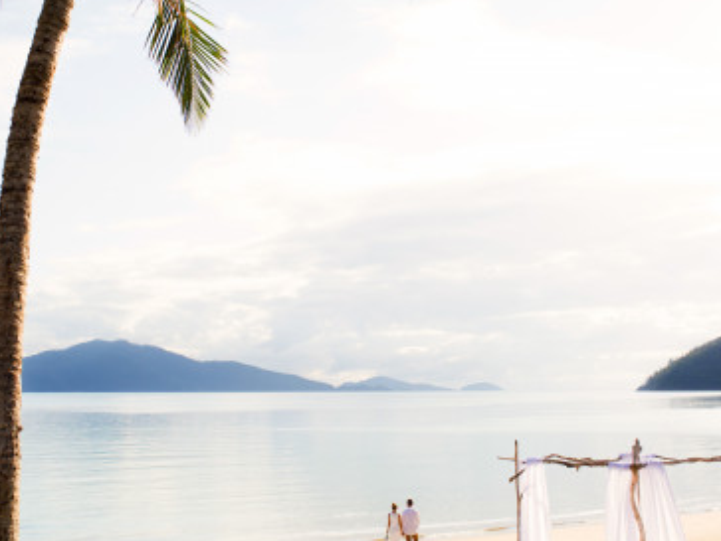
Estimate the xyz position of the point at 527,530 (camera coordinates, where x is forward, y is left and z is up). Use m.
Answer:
(12.38, -2.27, -3.52)

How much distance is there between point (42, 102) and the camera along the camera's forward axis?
289 inches

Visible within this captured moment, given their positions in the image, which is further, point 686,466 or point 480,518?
point 686,466

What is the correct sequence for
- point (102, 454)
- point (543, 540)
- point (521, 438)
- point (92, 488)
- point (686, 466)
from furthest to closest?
point (521, 438) > point (102, 454) > point (686, 466) > point (92, 488) > point (543, 540)

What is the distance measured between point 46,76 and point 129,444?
5793 centimetres

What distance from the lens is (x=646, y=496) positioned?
1141 cm

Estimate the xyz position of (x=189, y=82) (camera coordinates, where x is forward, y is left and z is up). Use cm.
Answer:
(1022, 196, 215)

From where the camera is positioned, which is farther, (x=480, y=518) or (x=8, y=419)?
(x=480, y=518)

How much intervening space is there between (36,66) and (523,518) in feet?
28.4

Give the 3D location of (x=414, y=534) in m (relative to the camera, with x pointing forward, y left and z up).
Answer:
(19.91, -1.19, -5.76)

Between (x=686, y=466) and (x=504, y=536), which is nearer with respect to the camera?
(x=504, y=536)

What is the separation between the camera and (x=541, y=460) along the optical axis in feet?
40.3

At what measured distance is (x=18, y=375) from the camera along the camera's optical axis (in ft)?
22.4

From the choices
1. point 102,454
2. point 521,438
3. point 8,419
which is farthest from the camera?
point 521,438

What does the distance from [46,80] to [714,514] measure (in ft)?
86.1

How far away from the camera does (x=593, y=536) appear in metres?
23.8

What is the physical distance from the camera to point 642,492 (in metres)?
11.4

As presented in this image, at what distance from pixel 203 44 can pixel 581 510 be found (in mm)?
25469

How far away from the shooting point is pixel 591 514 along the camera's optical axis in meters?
29.7

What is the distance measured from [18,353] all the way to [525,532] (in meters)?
7.88

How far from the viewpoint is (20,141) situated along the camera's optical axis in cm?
719

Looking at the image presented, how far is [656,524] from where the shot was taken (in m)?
11.4

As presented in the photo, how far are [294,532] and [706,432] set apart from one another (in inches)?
2060
